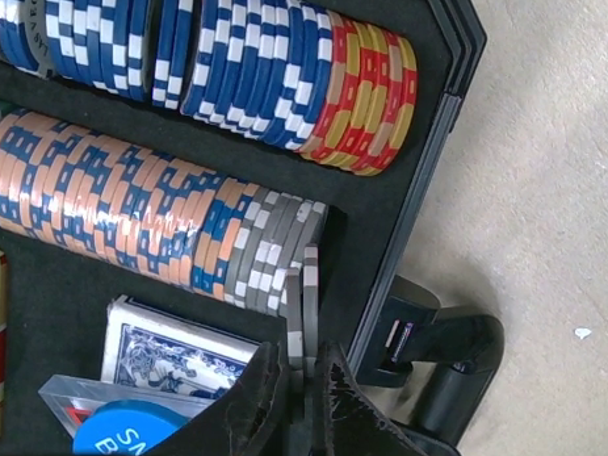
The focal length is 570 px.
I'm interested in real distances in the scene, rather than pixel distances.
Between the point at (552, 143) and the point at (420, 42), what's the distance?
Going straight from the point at (552, 143) to the point at (420, 42) covers 78 mm.
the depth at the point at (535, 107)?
The distance from the camera to the point at (535, 107) is 194 mm.
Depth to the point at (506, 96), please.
Measured from the camera, the point at (506, 96) is 195 mm away.
